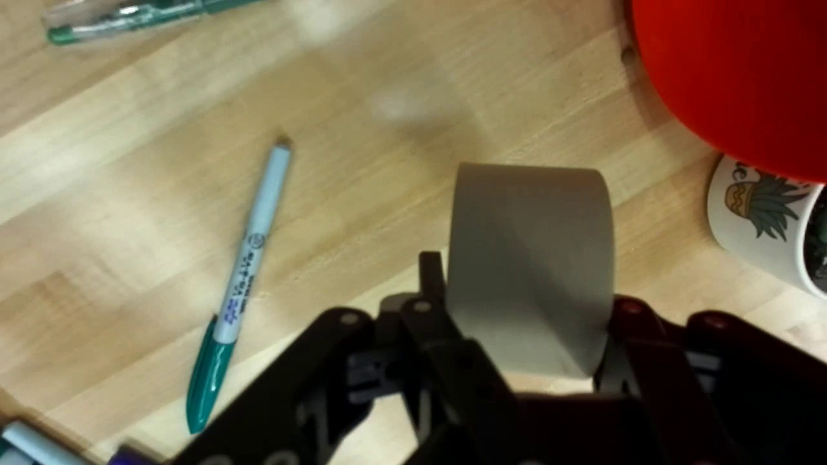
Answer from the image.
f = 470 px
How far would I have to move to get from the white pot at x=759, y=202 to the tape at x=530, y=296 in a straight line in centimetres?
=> Approximately 15 cm
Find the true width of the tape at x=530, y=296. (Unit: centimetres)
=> Approximately 4 cm
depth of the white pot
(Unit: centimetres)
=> Approximately 21 cm
